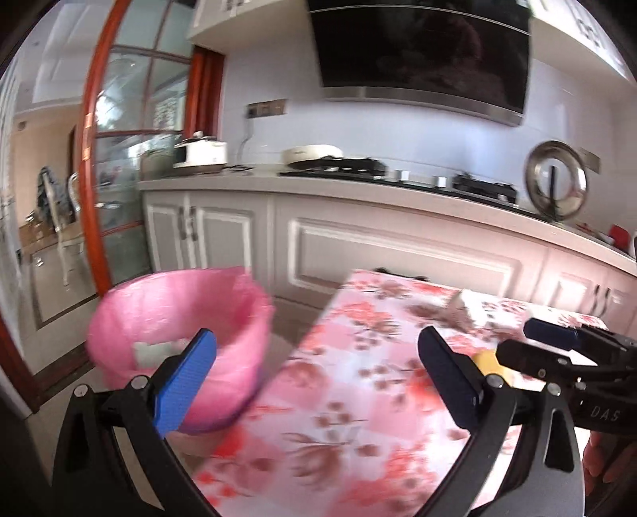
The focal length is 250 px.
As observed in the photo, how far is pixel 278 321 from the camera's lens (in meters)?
0.805

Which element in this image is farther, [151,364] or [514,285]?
[514,285]

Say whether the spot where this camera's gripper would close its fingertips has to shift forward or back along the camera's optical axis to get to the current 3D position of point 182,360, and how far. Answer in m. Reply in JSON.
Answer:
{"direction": "back", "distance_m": 0.051}

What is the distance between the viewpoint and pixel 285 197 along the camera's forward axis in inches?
24.98

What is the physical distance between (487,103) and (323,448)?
1155 millimetres

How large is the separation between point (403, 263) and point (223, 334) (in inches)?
16.99

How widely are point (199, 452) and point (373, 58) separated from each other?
3.948 feet

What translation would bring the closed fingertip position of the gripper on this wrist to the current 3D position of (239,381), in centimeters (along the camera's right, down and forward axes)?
(-8.2, 9.1, 9.7)

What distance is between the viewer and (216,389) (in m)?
0.201

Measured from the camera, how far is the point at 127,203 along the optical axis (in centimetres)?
99.5

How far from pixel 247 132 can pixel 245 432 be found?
1413 mm

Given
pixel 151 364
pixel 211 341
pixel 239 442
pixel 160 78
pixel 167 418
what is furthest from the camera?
pixel 160 78

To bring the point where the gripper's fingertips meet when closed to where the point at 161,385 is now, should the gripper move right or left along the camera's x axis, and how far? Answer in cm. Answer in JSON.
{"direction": "left", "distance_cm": 5.3}

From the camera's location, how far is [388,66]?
0.718 m

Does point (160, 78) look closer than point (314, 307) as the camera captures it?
No

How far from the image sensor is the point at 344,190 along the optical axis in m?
0.543

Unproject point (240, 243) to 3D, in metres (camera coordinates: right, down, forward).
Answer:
(-0.245, -0.058, 0.754)

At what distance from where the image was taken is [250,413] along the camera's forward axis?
219mm

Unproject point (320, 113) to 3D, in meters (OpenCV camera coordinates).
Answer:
(0.014, -0.725, 1.043)

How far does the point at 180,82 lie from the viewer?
101.2 cm

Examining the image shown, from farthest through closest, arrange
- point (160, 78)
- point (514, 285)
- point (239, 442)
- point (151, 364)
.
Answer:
point (160, 78)
point (514, 285)
point (151, 364)
point (239, 442)

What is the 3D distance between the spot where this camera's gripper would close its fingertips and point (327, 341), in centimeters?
22.7

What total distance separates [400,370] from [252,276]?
0.597m

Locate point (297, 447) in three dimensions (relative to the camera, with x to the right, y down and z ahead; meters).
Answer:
(-0.019, 0.179, 0.187)

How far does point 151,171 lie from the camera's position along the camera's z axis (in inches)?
42.79

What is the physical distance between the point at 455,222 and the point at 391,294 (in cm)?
22.2

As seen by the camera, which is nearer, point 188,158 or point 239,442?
point 239,442
